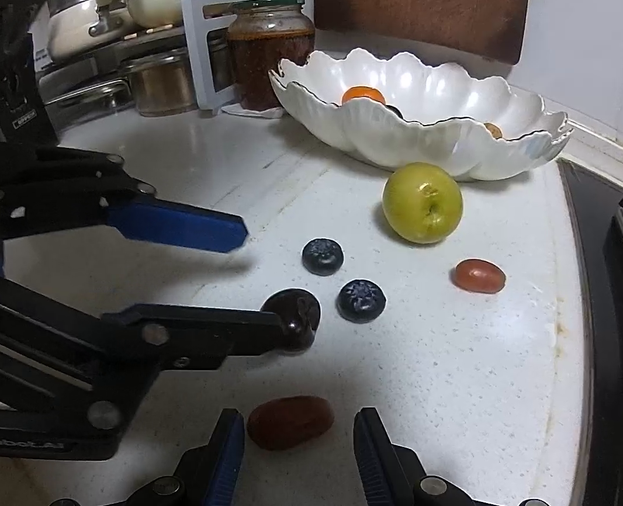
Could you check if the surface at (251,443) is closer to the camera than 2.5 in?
No.
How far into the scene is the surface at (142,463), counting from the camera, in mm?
114 mm.
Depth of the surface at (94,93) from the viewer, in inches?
18.0 in.
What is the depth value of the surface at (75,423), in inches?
2.3 in.
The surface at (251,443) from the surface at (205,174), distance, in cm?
23.2 cm.
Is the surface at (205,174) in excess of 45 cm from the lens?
No.
